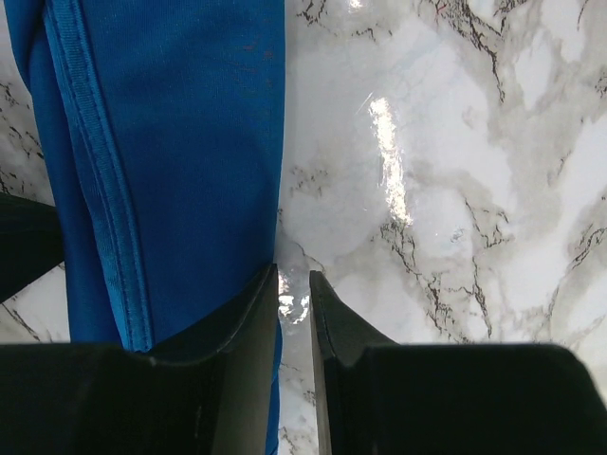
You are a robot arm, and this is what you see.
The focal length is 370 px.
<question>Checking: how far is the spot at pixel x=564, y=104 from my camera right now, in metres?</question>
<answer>About 0.147 m</answer>
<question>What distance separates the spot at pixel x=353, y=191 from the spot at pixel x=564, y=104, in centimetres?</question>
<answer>About 9.1 cm</answer>
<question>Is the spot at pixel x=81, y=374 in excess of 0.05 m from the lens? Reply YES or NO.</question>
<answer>NO</answer>
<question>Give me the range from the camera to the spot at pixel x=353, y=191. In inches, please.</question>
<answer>About 5.9 in</answer>
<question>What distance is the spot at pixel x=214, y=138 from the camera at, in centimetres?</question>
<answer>About 13.2 cm</answer>
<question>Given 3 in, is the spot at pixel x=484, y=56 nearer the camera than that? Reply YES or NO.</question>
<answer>NO</answer>
